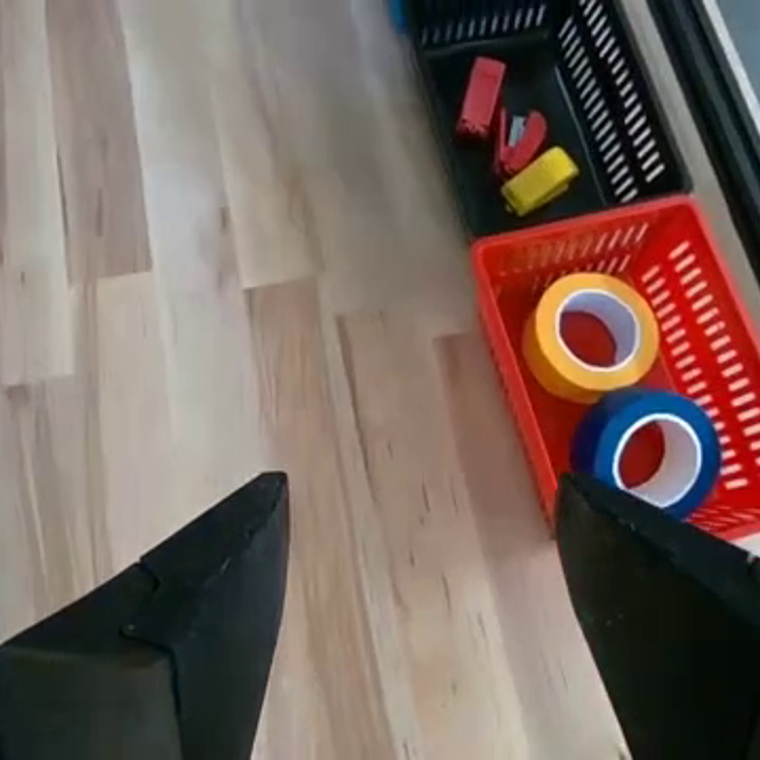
1. distance from fingertips to the yellow tape roll near column 596, row 294, in m?
0.258
2. What tool-frame translation puts the tip on the black basket near column 577, row 77, in m? Positive means right and down and forward.
[+0.111, -0.082, +0.328]
3. Along the line the hand is pointing, how far ahead of the fingertips does the red basket near column 642, row 243 lie, in m?
0.249
4. Give the along-axis distance from the fingertip plane to the blue tape roll near column 638, row 408. (in m)
0.181
5. Determine whether the red basket near column 642, row 243 is positioned to the right of the gripper in the frame. Yes or no?
Yes
6. How far across, left or right, is the blue tape roll near column 638, row 408 from the jaws, in m? Count right as positive.
+0.110
